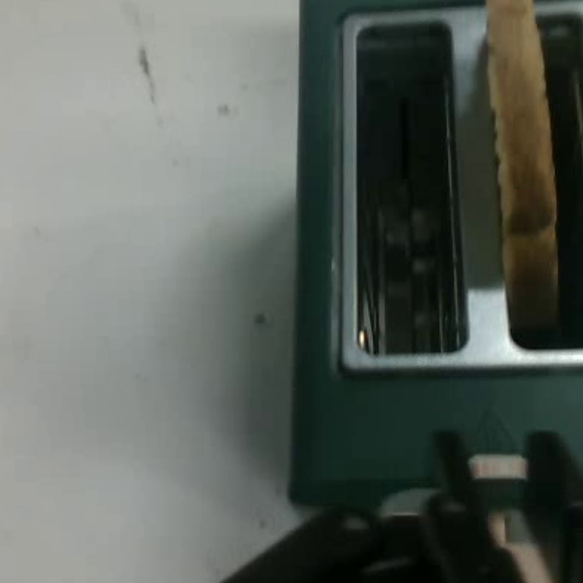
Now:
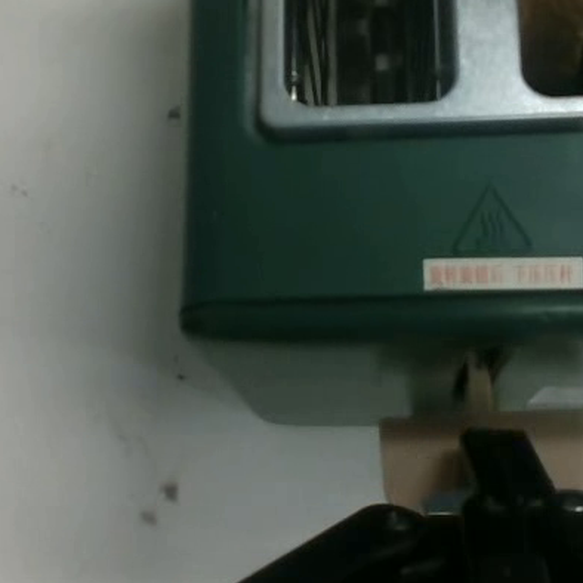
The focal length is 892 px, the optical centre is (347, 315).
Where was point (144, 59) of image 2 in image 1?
[235, 276]
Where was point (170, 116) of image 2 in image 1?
[257, 320]
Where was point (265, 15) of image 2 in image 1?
[344, 294]
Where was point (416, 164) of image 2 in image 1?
[442, 394]
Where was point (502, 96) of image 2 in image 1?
[498, 350]
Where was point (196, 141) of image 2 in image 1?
[299, 375]
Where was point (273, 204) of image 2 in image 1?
[349, 419]
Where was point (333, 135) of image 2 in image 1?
[389, 373]
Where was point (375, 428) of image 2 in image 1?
hidden
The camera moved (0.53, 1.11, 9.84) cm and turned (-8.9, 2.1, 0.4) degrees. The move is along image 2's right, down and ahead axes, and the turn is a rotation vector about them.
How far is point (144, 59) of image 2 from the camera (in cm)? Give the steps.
Same point in image 1: (235, 276)
Lens distortion: small
Corrected for the turn = (235, 276) rotated by (8.9, -2.1, -0.4) degrees = (198, 135)
Shift in y = 135 - 59 = 76 px
Pixels from centre = 135 - 315 = -180 px
Depth = (focal length * move down - pixels from centre * move ahead) / shift = (892 * 1.11 - (-180) * 9.84) / 76 = (990.12 - (-1771.2)) / 76 = 2761.32 / 76 = 36.3 cm
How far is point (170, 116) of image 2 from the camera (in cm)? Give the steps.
Same point in image 1: (257, 320)
Lens distortion: small
Corrected for the turn = (257, 320) rotated by (8.9, -2.1, -0.4) degrees = (222, 181)
Shift in y = 181 - 116 = 65 px
Pixels from centre = 181 - 315 = -134 px
Depth = (focal length * move down - pixels from centre * move ahead) / shift = (892 * 1.11 - (-134) * 9.84) / 65 = (990.12 - (-1318.56)) / 65 = 2308.68 / 65 = 35.5 cm
